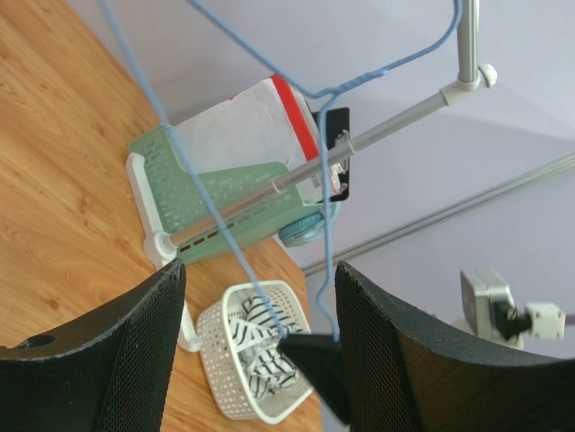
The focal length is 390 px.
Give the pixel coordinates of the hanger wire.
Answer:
[215, 212]

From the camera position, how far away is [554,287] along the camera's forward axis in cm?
96.5

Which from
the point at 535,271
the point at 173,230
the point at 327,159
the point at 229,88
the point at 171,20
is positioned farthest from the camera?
the point at 535,271

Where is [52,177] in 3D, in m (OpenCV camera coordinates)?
(-0.341, -0.055, 0.539)

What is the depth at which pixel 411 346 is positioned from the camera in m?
0.076

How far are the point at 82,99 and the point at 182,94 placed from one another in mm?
278

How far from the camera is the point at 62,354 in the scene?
0.195 ft

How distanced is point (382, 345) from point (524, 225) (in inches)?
46.90

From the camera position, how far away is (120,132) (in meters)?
0.735

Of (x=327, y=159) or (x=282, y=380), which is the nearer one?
(x=327, y=159)

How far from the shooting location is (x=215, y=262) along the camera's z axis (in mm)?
849

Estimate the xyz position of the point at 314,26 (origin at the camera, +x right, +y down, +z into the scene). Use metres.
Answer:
(0.057, -0.408, 0.845)

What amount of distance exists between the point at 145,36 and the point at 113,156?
1.022 feet

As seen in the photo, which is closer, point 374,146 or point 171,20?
point 171,20

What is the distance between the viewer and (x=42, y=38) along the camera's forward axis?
646 millimetres

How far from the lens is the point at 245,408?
2.004ft

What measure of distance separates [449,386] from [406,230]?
4.120ft

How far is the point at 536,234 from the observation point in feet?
3.517
